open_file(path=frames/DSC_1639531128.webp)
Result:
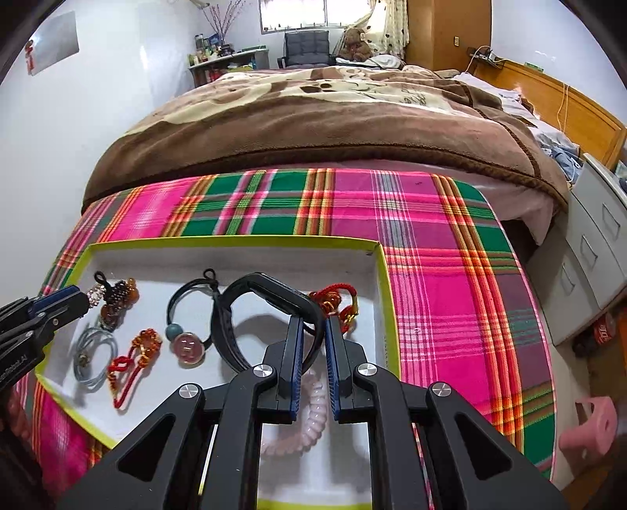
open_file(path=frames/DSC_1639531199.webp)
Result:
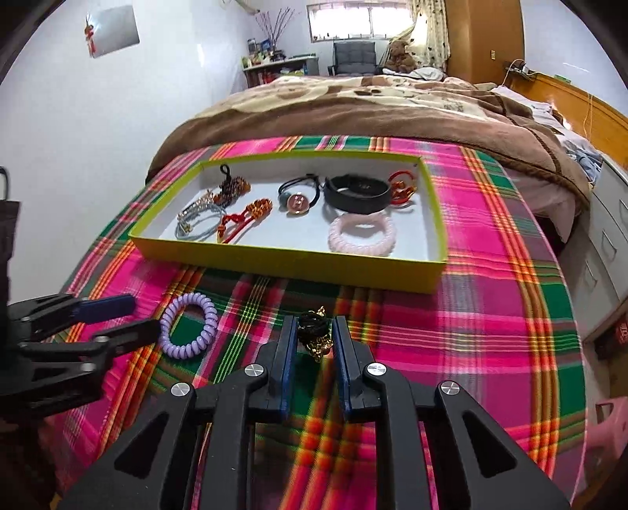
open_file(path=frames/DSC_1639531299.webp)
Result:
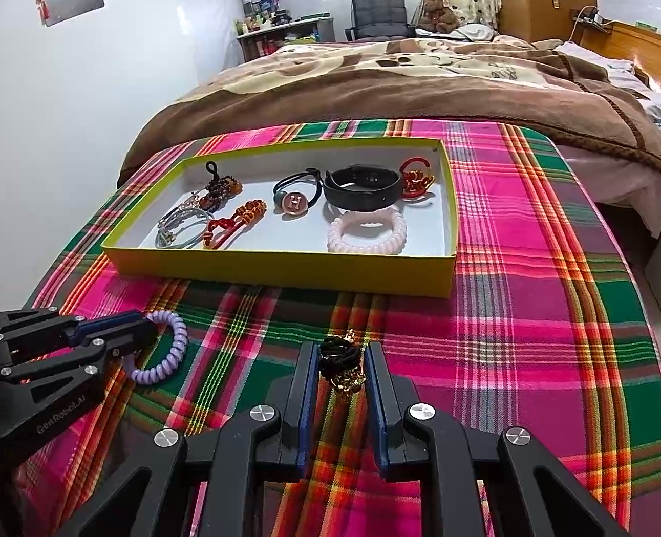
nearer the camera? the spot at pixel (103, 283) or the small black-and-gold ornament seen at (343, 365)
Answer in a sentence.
Between the spot at pixel (103, 283) and the small black-and-gold ornament seen at (343, 365), the one more in the foreground is the small black-and-gold ornament seen at (343, 365).
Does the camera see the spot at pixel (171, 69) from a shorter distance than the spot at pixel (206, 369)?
Nope.
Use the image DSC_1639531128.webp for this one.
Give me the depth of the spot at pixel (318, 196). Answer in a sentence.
The z-distance from the camera to the spot at pixel (318, 196) is 9.0 in.
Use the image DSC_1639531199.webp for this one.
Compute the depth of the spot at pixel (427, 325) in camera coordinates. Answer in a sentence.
The range from the camera to the spot at pixel (427, 325) is 5.4 in.
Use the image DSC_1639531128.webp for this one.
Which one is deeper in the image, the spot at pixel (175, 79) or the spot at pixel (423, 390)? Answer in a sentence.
Of the spot at pixel (423, 390) and the spot at pixel (175, 79), the one with the larger depth is the spot at pixel (175, 79).
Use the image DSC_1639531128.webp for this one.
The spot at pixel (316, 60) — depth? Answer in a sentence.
The spot at pixel (316, 60) is at a depth of 68.2 in.
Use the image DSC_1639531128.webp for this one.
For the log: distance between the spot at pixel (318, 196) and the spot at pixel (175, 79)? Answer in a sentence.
A string stretched from the spot at pixel (318, 196) to the spot at pixel (175, 79) would measure 95.3 in.
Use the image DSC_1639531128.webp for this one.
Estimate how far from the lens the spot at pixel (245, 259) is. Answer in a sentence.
The spot at pixel (245, 259) lies at roughly 6.5 in from the camera.
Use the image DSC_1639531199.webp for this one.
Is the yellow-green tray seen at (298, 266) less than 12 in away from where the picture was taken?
Yep.
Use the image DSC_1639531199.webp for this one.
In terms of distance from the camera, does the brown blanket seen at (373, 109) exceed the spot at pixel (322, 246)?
Yep.
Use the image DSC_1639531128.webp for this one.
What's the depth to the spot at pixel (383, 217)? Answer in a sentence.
The image puts the spot at pixel (383, 217) at a depth of 8.1 in.
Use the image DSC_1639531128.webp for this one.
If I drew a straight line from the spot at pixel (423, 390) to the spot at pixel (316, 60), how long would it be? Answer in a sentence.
A straight line from the spot at pixel (423, 390) to the spot at pixel (316, 60) would be 103.0 in long.
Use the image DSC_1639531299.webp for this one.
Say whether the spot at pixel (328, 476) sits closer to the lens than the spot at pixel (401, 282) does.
Yep.
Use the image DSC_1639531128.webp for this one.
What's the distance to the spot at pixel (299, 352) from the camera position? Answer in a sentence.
Looking through the camera, the spot at pixel (299, 352) is about 3.6 in away.
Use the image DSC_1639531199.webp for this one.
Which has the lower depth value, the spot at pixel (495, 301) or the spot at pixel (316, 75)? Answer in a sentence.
Of the spot at pixel (495, 301) and the spot at pixel (316, 75), the camera is closer to the spot at pixel (495, 301).
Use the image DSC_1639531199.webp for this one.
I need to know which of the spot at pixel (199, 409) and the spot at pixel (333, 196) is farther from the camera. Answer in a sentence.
Of the pair the spot at pixel (199, 409) and the spot at pixel (333, 196), the one farther out is the spot at pixel (333, 196).
